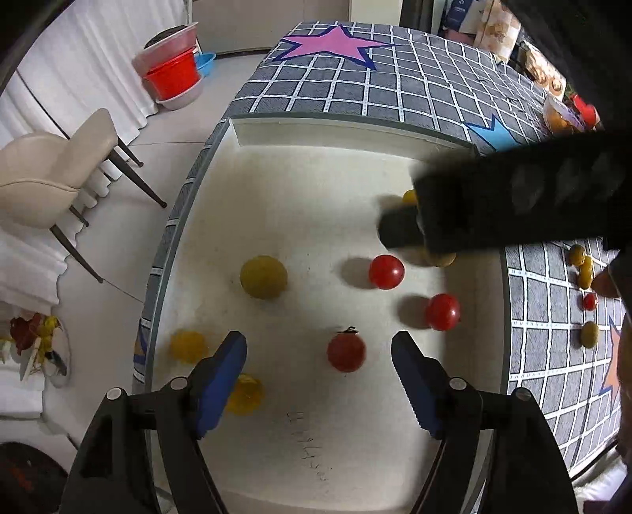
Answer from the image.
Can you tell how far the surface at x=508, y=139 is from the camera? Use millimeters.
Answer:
~202 millimeters
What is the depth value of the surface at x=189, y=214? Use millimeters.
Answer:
~140 millimeters
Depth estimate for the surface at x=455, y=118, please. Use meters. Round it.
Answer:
~0.21 meters
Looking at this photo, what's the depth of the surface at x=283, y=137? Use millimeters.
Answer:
~185 millimeters
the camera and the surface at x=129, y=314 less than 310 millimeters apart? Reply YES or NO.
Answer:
NO
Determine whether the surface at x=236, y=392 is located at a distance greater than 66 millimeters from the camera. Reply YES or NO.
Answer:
YES
